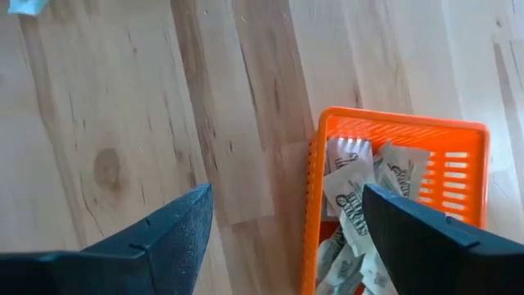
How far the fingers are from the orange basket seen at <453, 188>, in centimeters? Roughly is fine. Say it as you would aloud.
fourteen centimetres

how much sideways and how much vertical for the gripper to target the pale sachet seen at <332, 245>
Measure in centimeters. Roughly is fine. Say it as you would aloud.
right by four centimetres / down by eight centimetres

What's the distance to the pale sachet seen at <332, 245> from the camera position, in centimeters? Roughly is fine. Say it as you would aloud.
nineteen centimetres

